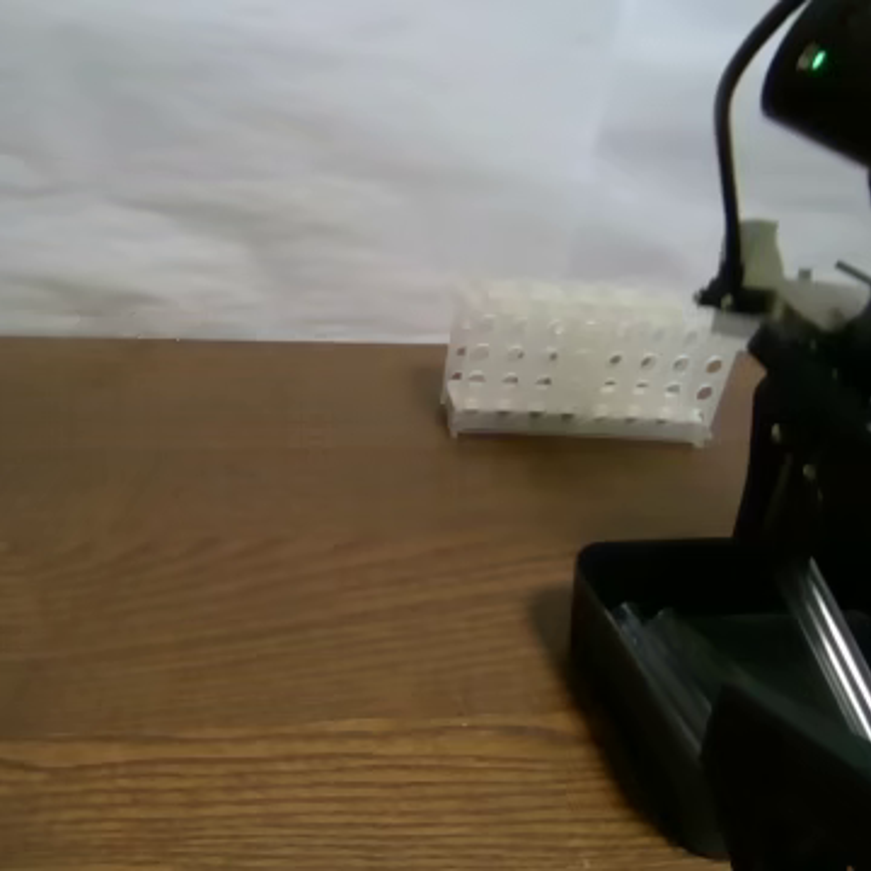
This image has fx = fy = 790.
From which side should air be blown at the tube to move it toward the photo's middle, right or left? right
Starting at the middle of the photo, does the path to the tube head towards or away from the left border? away from
